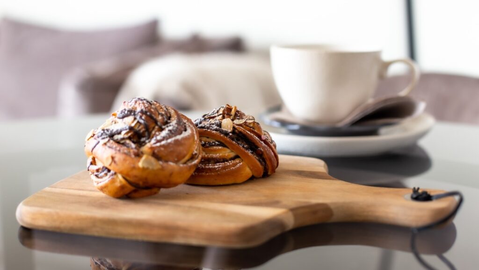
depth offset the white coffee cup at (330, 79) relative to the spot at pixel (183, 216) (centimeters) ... 20.0
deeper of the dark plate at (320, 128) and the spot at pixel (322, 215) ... dark plate at (320, 128)
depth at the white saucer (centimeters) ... 69.9
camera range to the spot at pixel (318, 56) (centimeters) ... 74.3
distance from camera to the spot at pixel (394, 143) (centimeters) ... 71.3
